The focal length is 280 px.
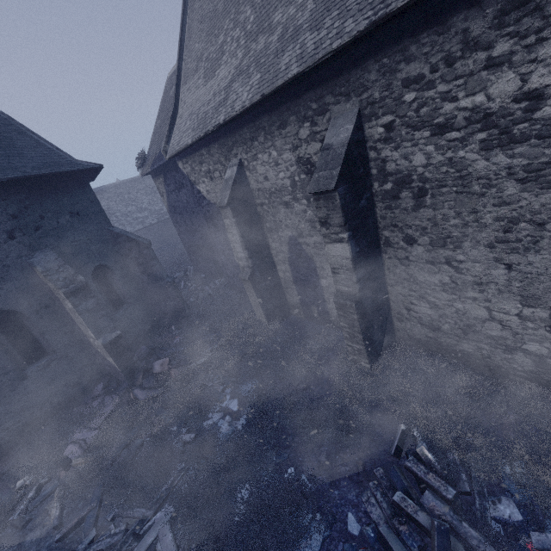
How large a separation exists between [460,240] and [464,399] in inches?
123

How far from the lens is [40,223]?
8430 mm

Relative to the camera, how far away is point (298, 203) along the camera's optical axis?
299 inches

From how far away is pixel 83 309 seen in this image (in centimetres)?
820

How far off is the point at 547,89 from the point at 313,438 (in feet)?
21.6

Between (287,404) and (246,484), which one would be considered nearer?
(246,484)

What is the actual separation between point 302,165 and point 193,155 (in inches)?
224

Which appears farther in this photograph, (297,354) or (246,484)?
(297,354)

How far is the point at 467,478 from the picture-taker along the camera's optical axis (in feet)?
14.3

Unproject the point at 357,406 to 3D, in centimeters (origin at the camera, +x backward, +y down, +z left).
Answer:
(-602, 287, -180)

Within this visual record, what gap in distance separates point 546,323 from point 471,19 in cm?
467

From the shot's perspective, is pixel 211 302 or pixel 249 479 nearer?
pixel 249 479

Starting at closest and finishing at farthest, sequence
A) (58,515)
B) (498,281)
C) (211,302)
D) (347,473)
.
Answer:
(498,281)
(347,473)
(58,515)
(211,302)

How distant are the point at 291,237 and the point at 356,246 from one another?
309 cm

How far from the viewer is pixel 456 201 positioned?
4.70m

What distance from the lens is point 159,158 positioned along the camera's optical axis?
13742mm

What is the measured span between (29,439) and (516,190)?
13.3 meters

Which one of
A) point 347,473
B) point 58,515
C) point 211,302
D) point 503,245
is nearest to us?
point 503,245

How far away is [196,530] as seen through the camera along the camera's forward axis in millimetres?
4926

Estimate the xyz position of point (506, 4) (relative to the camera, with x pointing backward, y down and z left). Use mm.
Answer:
(-3318, -3261, -2784)

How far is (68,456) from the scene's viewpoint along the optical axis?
24.2ft

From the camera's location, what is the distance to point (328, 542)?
4.36 meters

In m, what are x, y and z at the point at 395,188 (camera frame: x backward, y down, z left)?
(-5.38, -1.69, -2.35)
